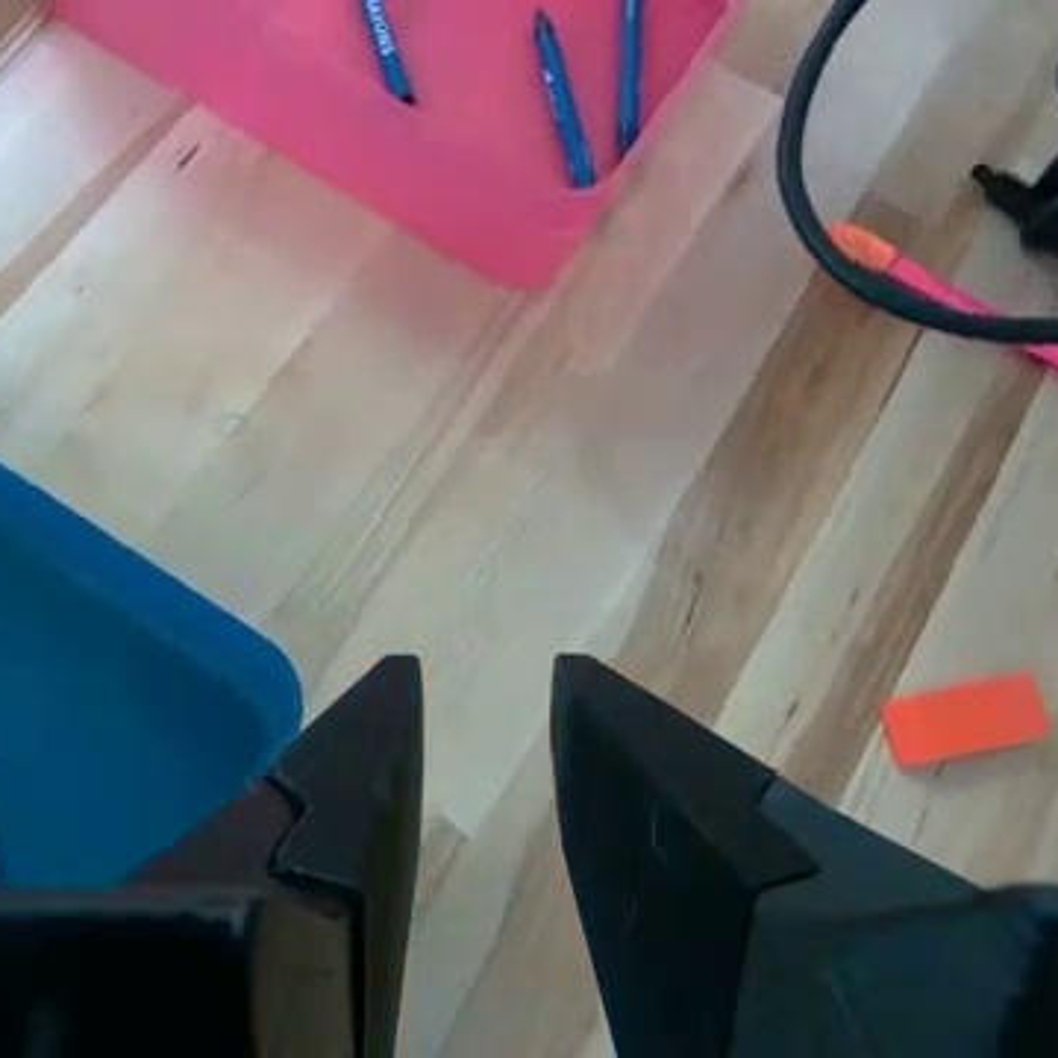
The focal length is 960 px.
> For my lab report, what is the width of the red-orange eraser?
Somewhere near 2.2cm.
